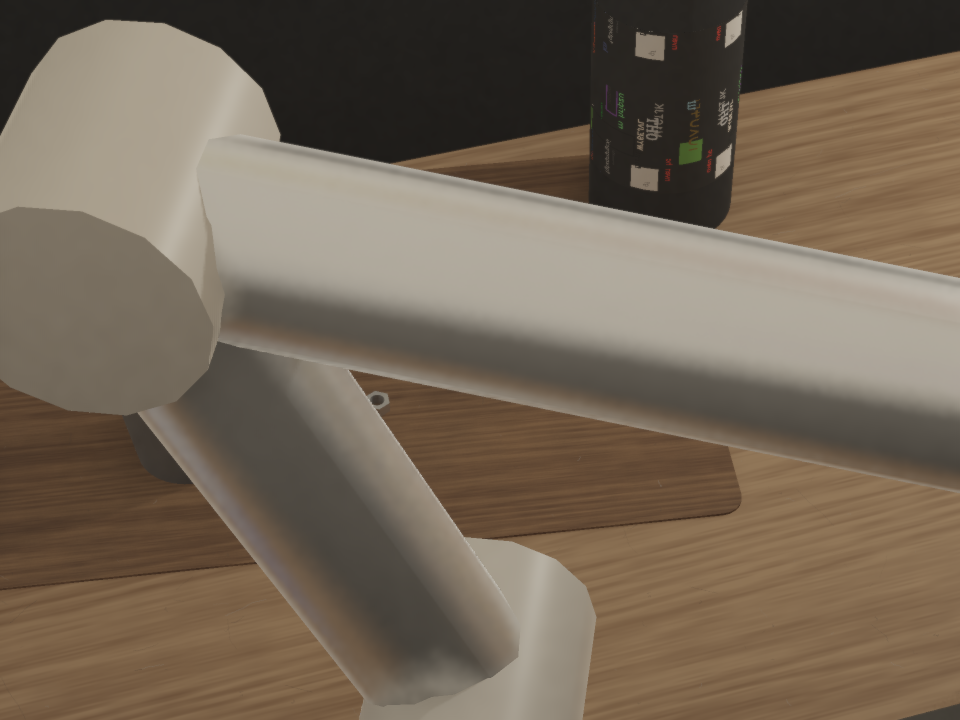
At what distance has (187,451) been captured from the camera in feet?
2.268

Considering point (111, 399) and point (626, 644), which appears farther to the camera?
point (626, 644)

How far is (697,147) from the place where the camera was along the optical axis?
1198 mm

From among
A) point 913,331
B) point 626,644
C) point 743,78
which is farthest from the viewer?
point 743,78

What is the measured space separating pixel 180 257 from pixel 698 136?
62.7 centimetres

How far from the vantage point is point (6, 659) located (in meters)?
1.035

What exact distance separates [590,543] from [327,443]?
404 millimetres

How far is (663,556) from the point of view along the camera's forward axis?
3.523 feet

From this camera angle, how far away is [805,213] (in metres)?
1.266

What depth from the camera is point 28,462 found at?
113.0 cm

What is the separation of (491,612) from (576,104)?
0.954 metres

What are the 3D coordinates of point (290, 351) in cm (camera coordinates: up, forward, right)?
(0.3, 65.0, -6.0)

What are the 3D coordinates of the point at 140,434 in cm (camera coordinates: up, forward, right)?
(-3.9, 109.1, -18.0)

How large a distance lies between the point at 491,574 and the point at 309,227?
0.225m

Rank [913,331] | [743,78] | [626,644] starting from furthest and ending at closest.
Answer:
[743,78]
[626,644]
[913,331]

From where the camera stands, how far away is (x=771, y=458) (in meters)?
1.121

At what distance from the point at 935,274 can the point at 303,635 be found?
19.04 inches

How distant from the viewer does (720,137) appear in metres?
1.205

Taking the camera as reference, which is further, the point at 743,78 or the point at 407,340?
the point at 743,78

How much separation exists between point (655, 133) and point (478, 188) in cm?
55.3

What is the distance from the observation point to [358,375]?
1.172 meters

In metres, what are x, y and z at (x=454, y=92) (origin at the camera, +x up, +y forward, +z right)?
(0.212, 1.632, -0.020)
